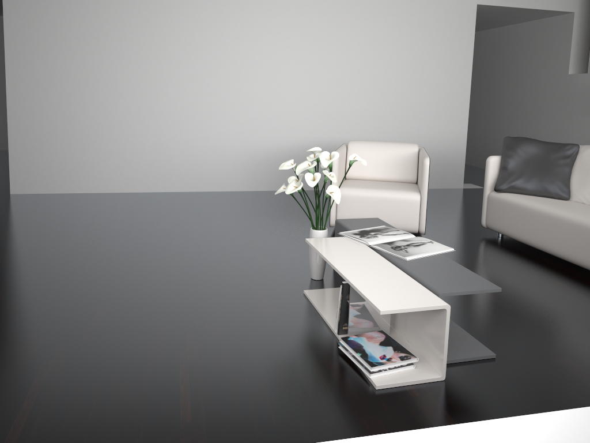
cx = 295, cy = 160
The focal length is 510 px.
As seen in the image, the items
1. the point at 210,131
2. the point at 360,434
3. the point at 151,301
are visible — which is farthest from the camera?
the point at 210,131

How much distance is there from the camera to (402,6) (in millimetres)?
5930

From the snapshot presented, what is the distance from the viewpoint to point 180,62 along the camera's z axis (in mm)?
5440

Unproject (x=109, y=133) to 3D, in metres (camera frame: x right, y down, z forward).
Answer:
(-1.97, -0.29, 5.37)

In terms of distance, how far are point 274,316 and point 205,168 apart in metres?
3.31

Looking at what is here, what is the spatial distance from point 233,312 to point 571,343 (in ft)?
5.28

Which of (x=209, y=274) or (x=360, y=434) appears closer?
(x=360, y=434)

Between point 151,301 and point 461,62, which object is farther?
point 461,62

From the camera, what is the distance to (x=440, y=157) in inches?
248

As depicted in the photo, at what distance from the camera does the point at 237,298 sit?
275 cm

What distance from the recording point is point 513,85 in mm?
7635

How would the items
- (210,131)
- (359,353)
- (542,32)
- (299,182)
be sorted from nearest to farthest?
(359,353) < (299,182) < (210,131) < (542,32)

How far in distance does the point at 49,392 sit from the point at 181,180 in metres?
3.83

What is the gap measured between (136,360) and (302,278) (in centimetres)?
121

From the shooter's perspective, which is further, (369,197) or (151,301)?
(369,197)

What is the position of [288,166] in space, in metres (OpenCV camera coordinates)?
(-0.04, 0.03, 2.95)

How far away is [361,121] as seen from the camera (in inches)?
236

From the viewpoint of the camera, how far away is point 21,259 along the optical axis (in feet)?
10.7

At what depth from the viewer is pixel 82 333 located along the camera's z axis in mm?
2299

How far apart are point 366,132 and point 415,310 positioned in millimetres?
4219

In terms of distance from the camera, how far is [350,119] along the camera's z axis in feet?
19.6

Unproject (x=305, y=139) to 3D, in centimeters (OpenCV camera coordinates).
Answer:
(12, -24, 587)

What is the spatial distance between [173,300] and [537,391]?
5.75 feet
